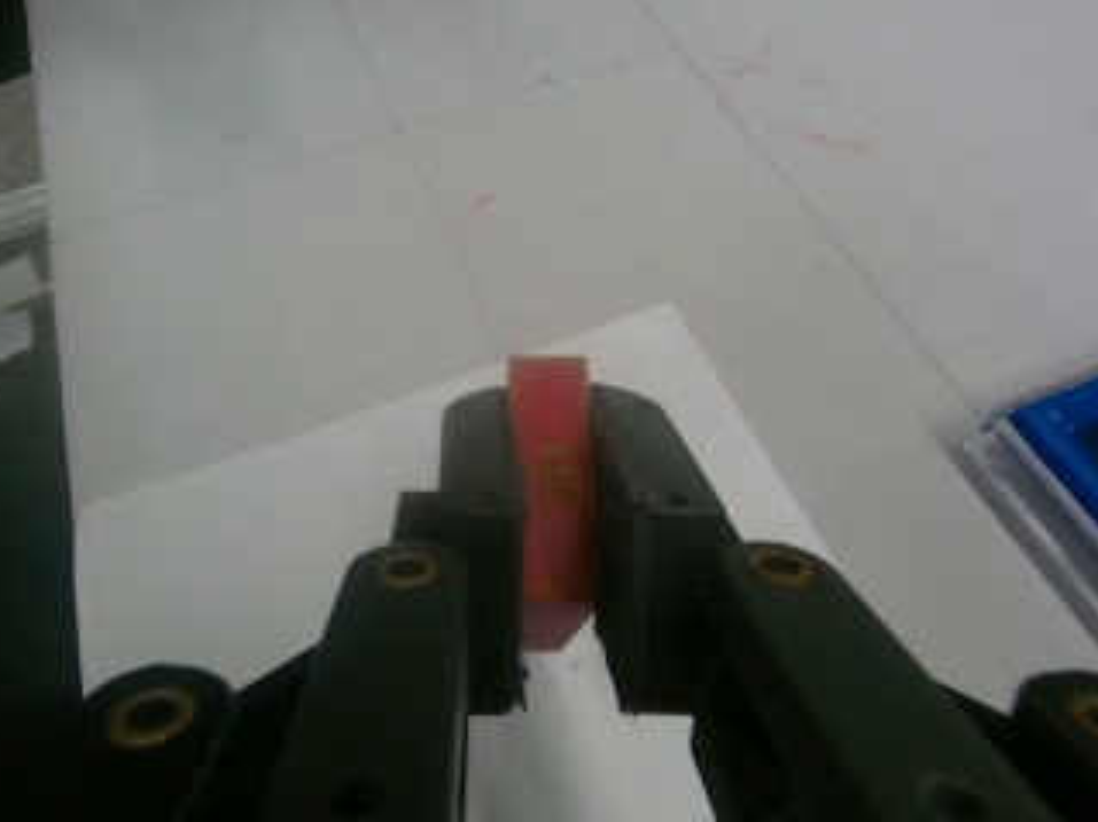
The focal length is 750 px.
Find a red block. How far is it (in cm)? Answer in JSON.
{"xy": [545, 380], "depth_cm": 11.0}
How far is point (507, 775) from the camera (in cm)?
13.8
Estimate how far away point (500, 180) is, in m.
0.212
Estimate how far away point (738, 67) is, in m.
0.228
